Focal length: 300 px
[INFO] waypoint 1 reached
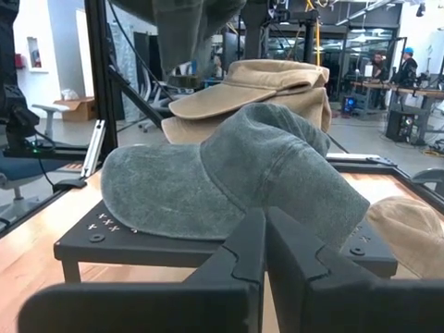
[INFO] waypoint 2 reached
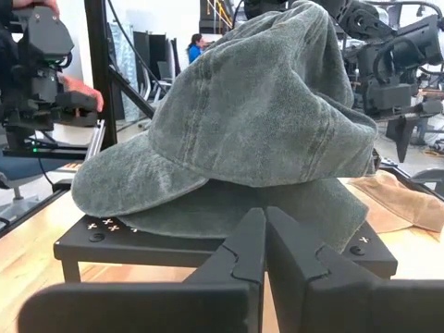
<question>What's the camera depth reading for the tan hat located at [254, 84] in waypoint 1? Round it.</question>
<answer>1 foot</answer>
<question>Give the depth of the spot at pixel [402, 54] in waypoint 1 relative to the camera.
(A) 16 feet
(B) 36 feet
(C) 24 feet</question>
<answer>(A) 16 feet</answer>
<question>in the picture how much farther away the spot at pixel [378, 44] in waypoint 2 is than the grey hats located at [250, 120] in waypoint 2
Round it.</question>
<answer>1 foot</answer>
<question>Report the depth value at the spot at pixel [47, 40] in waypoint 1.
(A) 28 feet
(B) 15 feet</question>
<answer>(B) 15 feet</answer>
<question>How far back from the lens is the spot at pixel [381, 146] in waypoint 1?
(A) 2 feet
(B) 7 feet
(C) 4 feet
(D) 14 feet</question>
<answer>(D) 14 feet</answer>
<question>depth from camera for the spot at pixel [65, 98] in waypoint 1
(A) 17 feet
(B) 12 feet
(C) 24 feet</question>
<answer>(A) 17 feet</answer>
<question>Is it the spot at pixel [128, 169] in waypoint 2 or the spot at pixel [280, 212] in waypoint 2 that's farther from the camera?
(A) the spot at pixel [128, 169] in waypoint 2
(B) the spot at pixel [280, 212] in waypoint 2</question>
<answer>(A) the spot at pixel [128, 169] in waypoint 2</answer>
